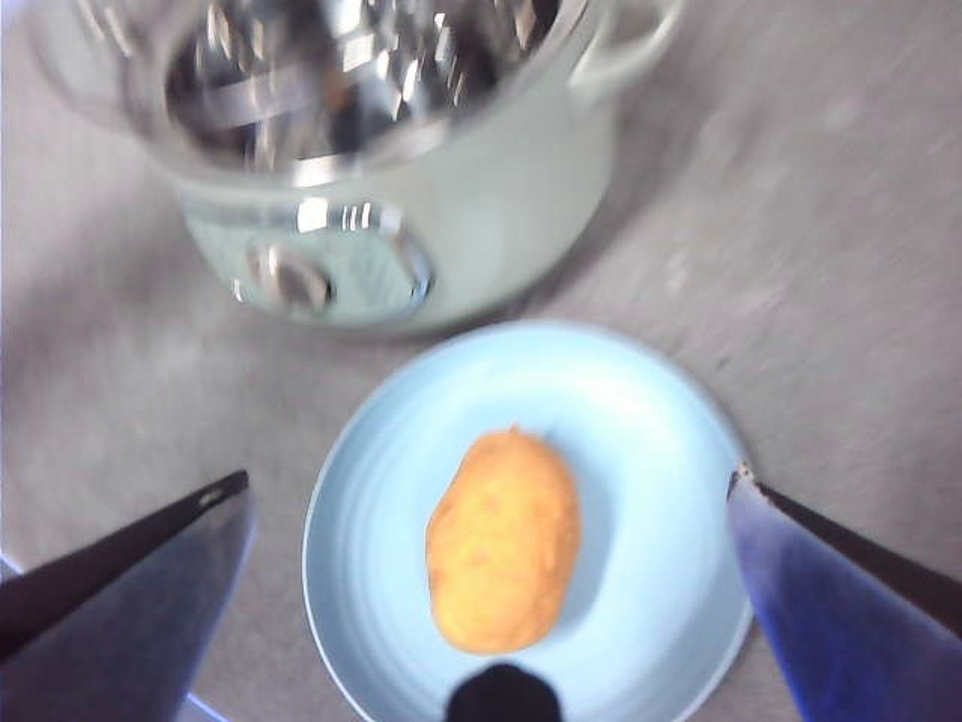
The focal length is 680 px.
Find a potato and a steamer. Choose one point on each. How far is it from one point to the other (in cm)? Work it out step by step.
Potato: pixel (504, 558), depth ~ 26.6 cm
Steamer: pixel (453, 226), depth ~ 31.1 cm
Offset in the image plane ~ 14.1 cm
Depth offset = 31.1 - 26.6 = 4.5 cm
Distance = sqrt(offset in the image plane**2 + depth offset**2) = sqrt(14.1**2 + 4.5**2) = 14.8 cm
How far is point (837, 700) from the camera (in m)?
0.078
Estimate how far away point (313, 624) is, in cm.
29.8
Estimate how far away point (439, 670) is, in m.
0.296
